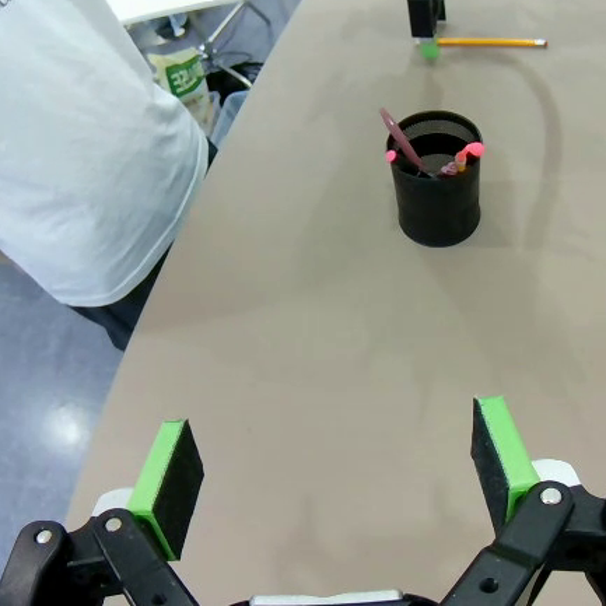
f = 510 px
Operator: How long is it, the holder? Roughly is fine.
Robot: About 13cm.
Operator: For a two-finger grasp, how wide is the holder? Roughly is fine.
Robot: About 7cm.
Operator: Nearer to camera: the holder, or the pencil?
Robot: The holder.
